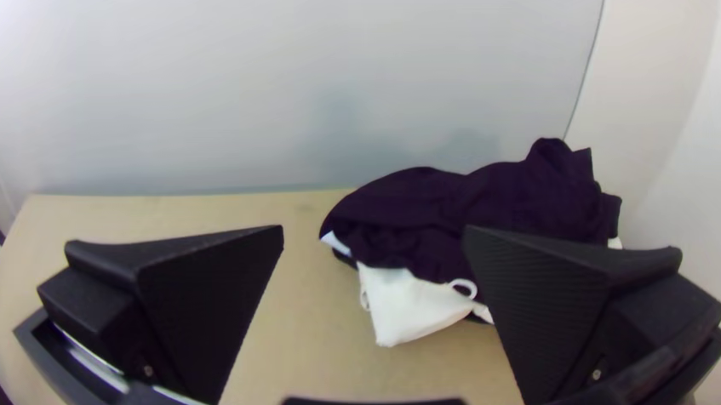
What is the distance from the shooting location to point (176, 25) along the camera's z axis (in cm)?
30.6

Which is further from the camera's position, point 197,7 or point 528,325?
point 197,7

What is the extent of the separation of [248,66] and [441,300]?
39.6 cm

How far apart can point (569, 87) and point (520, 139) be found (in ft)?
0.557

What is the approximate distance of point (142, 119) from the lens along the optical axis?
398 mm

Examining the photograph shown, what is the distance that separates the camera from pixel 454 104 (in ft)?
1.559

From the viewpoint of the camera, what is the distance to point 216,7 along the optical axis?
30.3 cm

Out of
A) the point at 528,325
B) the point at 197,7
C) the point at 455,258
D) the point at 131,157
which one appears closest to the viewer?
the point at 528,325

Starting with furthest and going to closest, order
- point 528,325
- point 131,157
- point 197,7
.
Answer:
point 131,157 > point 197,7 > point 528,325

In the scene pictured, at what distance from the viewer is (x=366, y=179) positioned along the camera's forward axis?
565mm

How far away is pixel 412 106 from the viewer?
1.536 feet

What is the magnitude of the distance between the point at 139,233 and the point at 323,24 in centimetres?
45.4

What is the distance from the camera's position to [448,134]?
20.53 inches

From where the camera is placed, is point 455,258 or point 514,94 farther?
point 514,94

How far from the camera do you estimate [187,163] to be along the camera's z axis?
0.476 metres

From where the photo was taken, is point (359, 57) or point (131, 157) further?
point (131, 157)

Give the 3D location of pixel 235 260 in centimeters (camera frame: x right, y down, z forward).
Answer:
(-3.5, 1.7, 7.7)

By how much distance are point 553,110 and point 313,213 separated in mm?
539

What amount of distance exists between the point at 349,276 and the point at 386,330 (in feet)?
0.407

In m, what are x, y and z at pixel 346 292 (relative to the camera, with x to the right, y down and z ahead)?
(-0.019, 0.113, 0.355)

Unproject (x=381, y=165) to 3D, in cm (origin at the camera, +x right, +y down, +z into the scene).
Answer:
(4.0, -7.0, 54.8)

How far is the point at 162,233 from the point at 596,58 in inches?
35.61

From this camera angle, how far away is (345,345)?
30.7 centimetres
